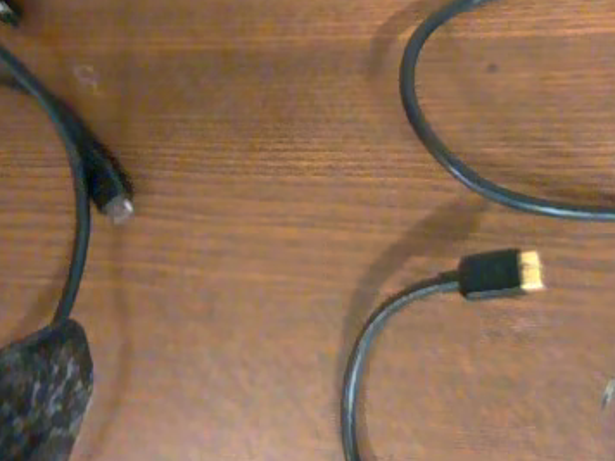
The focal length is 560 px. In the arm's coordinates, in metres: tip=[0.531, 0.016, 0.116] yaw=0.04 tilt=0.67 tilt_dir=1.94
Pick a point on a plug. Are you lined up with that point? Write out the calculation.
Plug: pixel (501, 271)
Spot straight below the gripper: (447, 302)
Error right in the image ≈ 0.021 m
Error up in the image ≈ 0.012 m
Image right, in the arm's axes = (cos(yaw), sin(yaw)) = (cos(0.04), sin(0.04)) = (0.999, 0.040)
Image up, in the arm's axes = (-sin(yaw), cos(yaw)) = (-0.040, 0.999)
Move = error right · image right + error up · image up = 0.021 · (0.999, 0.040) + 0.012 · (-0.040, 0.999) = (0.020, 0.013) m
Goal = tip + move = (0.531, 0.016) + (0.020, 0.013) = (0.551, 0.029) m
Length of the move = √(0.020² + 0.013²) = 0.024 m
Lined up (within 0.02 m)? 0.024 ≥ 0.02, so no
